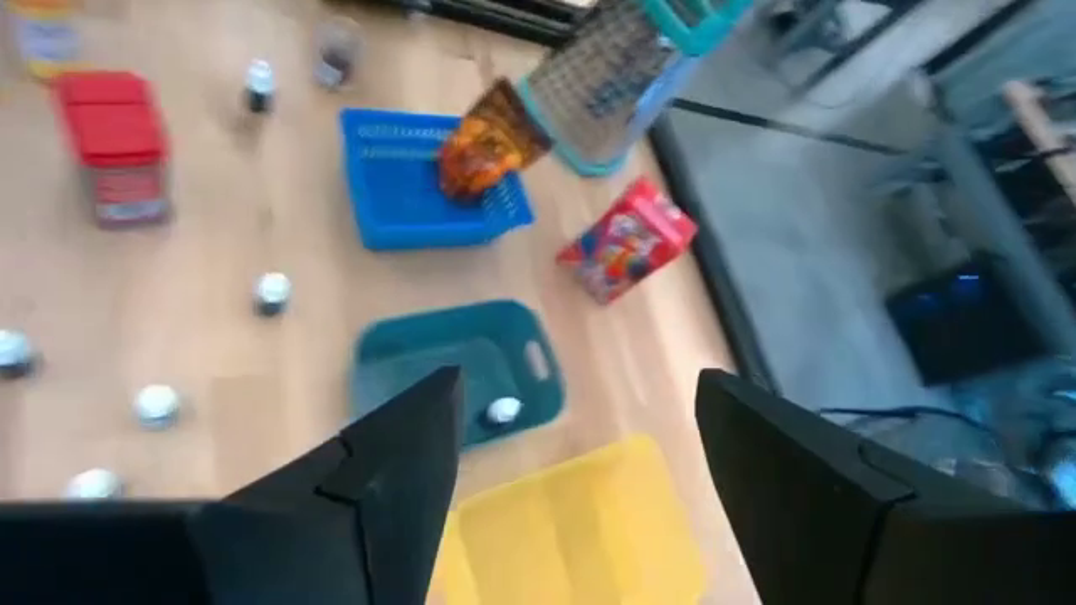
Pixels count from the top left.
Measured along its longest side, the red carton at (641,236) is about 121 millimetres.
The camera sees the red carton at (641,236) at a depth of 490 millimetres.
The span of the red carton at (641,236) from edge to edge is 69 millimetres.
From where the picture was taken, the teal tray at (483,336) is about 477 millimetres away.
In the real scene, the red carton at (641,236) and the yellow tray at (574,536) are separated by 263 millimetres, point to point.
